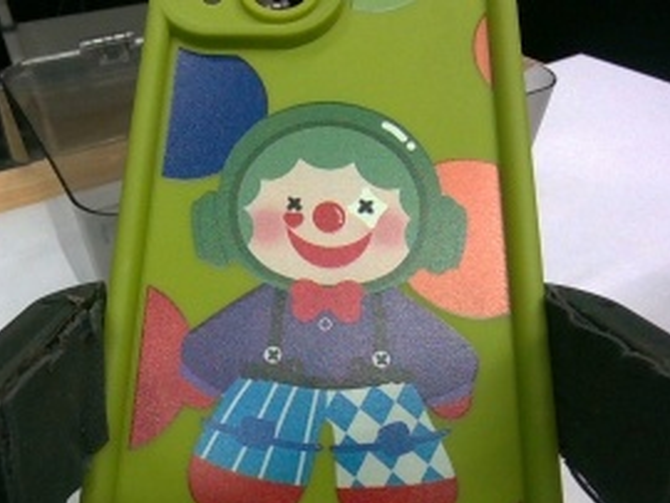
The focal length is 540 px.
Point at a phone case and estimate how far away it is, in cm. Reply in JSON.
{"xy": [323, 462], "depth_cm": 8.3}
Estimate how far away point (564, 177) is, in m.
0.373
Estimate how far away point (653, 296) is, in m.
0.285
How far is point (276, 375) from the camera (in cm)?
8.7
